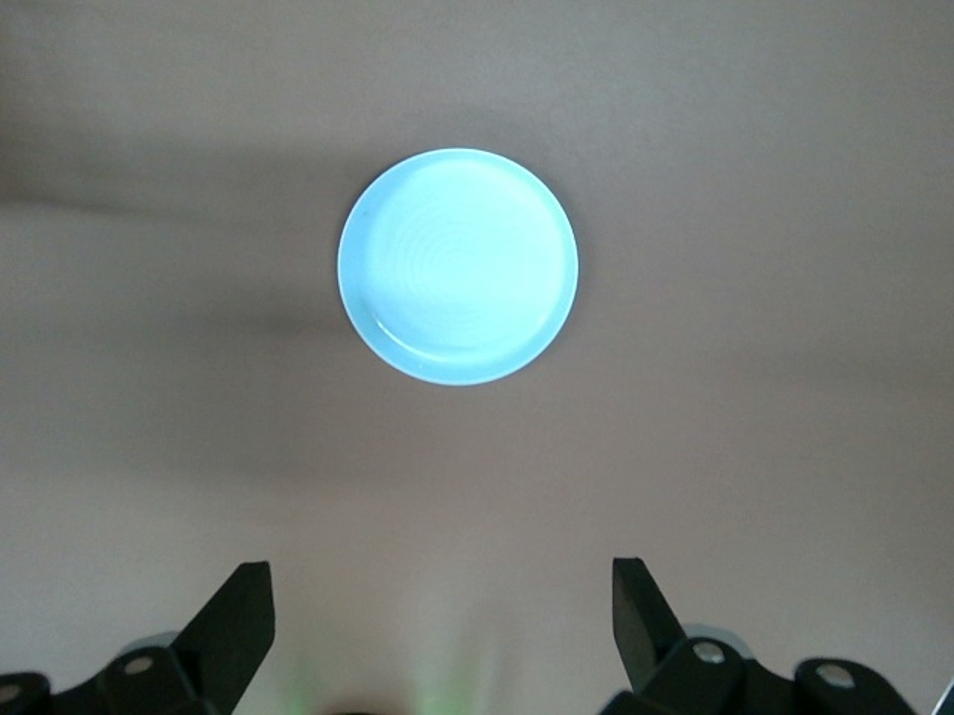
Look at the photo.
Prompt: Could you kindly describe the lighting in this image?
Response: The lighting is uneven, with soft shadows on the surface and a bright, overexposed area in the middle of the round object.

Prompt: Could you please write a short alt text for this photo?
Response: A round, light blue plate lies on a plain greyish surface, with two black gripper fingers at the bottom of the view.

Prompt: Please check if the pale blue plate at x=456, y=267's width goes beyond 100 millimetres.
Response: yes

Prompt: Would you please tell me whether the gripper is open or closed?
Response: The gripper is open, with its two fingers spread well apart.

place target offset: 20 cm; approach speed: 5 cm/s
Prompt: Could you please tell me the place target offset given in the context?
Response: 20 cm

